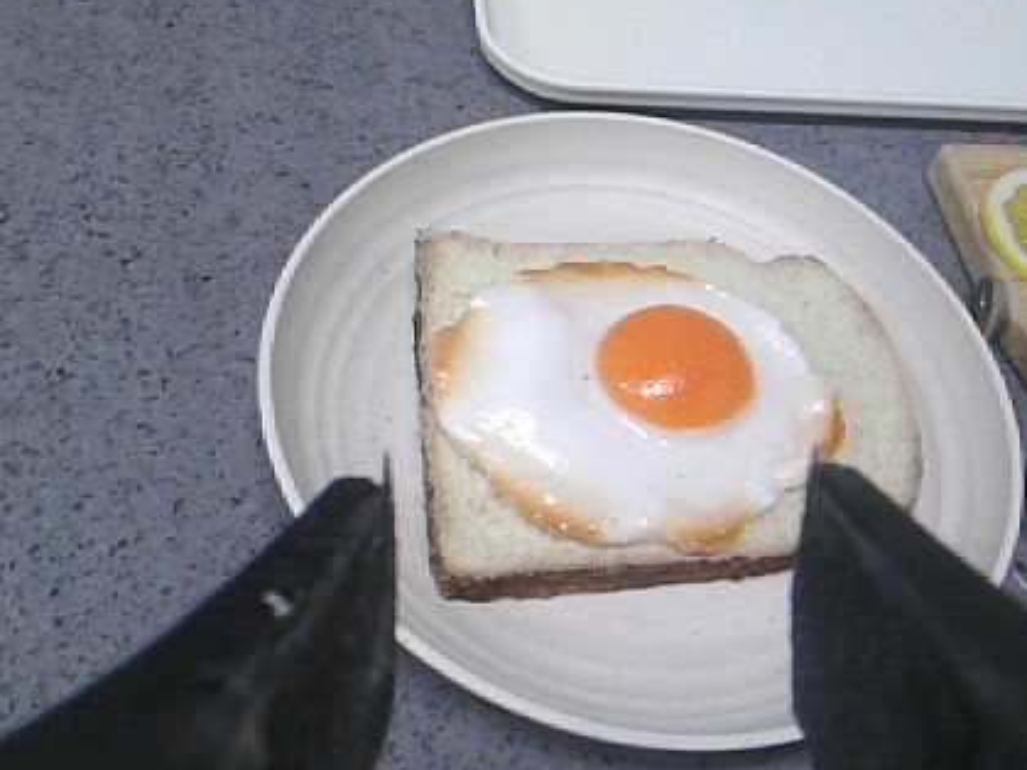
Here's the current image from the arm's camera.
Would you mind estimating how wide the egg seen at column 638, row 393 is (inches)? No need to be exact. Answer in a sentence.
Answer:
Measured across, the egg seen at column 638, row 393 comes to 4 in.
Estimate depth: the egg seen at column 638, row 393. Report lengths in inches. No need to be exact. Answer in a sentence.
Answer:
The camera depth at the egg seen at column 638, row 393 is 12 in.
